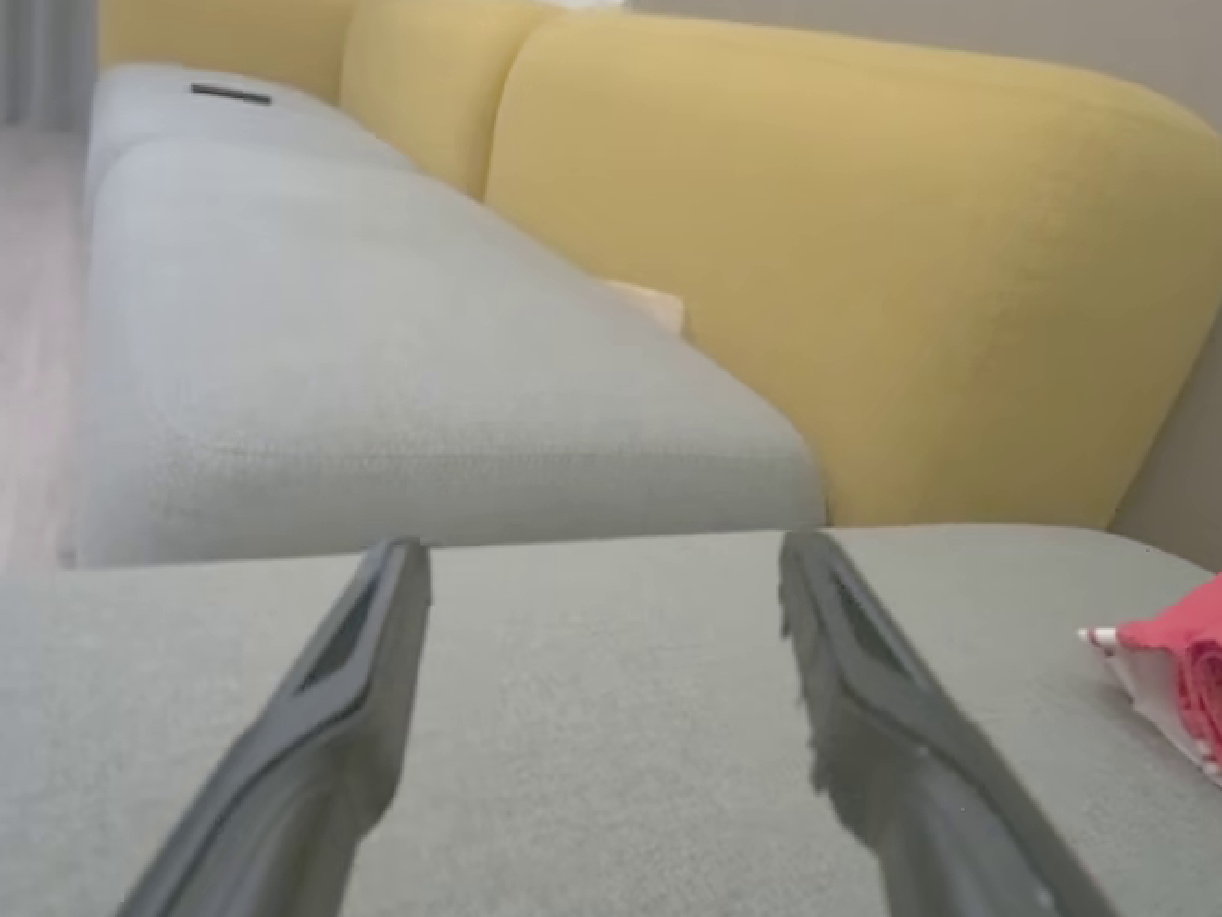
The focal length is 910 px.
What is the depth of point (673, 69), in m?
1.113
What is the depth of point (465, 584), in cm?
39.4
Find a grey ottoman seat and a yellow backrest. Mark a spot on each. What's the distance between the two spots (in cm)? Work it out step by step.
Grey ottoman seat: pixel (371, 375), depth ~ 64.2 cm
Yellow backrest: pixel (932, 223), depth ~ 74.5 cm
Gap in the image plane ~ 45.9 cm
Depth gap = 74.5 - 64.2 = 10.3 cm
Straight-line distance = sqrt(gap in the image plane**2 + depth gap**2) = sqrt(45.9**2 + 10.3**2) = 47.0 cm
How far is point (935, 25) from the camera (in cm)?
113.4
